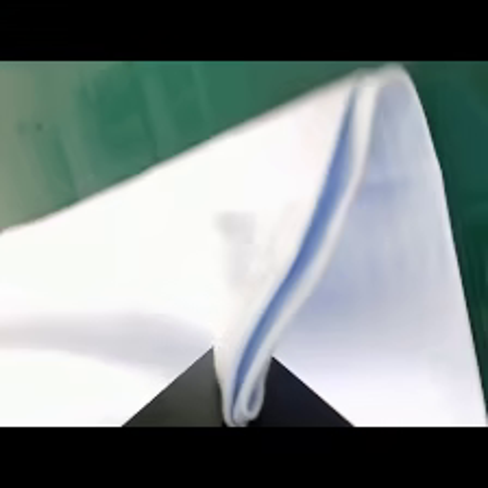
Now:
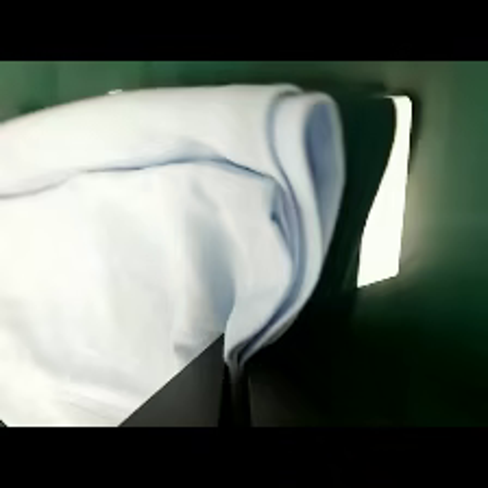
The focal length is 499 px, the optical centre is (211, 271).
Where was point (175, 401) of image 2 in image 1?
on the gripper
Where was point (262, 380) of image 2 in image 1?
on the gripper
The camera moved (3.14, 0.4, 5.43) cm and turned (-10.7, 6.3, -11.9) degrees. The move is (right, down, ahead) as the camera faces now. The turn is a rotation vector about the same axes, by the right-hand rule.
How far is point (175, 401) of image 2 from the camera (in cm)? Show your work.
In image 1: it moves with the camera, so can't triangulate
Depth ≈ 13.9 cm
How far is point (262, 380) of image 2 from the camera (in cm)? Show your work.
In image 1: it moves with the camera, so can't triangulate
Depth ≈ 15.5 cm
